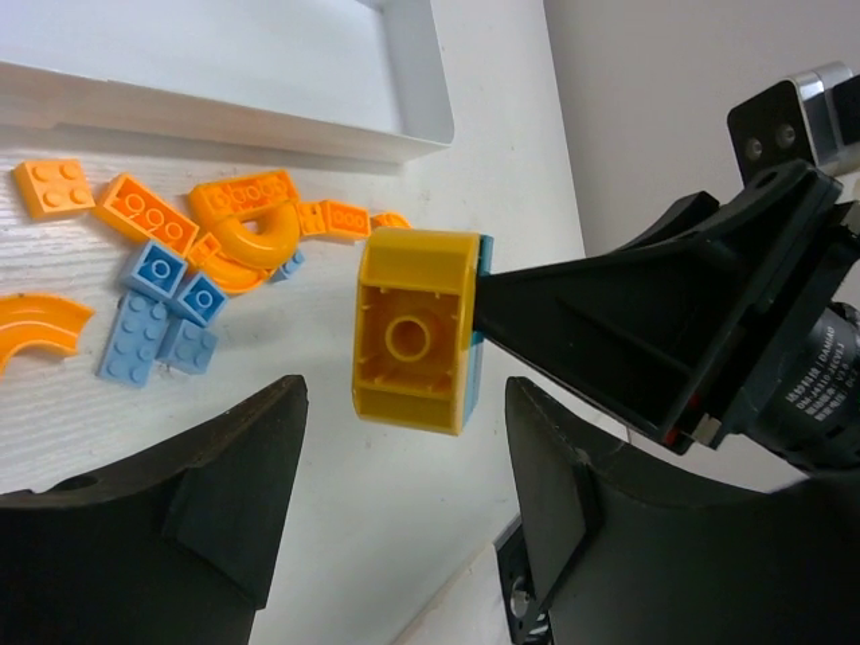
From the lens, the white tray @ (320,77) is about 28.2 centimetres away.
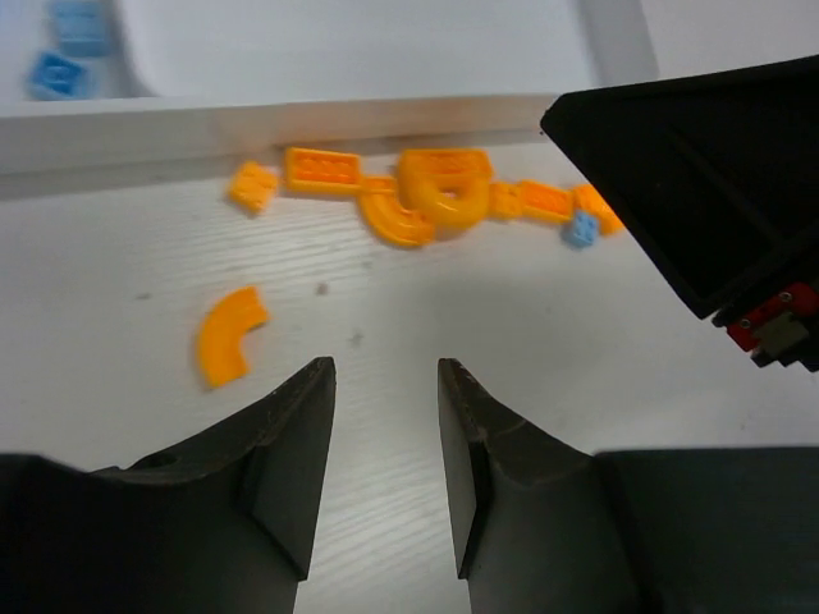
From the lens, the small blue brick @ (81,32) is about 18.6 centimetres away.
